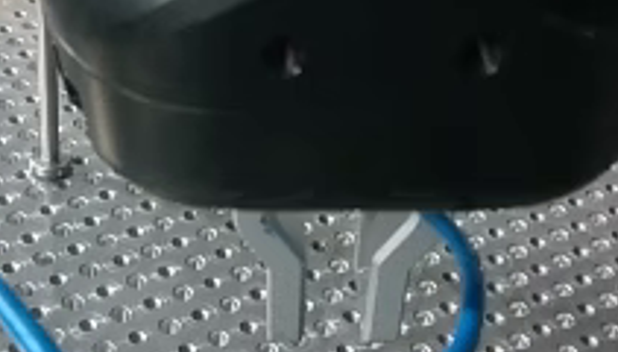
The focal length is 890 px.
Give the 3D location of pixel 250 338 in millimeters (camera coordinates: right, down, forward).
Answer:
(-23, 64, 347)

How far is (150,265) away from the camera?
0.372m

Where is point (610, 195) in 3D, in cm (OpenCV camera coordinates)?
(15.6, 1.1, 47.1)

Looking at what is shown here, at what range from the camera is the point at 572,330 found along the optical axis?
1.259 feet

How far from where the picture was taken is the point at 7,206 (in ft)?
1.266

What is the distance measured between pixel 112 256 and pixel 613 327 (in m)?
0.219

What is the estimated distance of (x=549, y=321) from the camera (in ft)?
1.266

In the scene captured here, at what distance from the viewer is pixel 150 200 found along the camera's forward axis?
15.99 inches

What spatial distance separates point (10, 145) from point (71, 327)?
0.122m

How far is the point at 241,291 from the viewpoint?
0.368m

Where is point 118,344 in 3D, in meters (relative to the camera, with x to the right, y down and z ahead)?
(-0.073, 0.064, 0.334)

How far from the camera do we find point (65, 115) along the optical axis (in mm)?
449

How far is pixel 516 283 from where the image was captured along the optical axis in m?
0.410

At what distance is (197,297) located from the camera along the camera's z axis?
1.186 ft
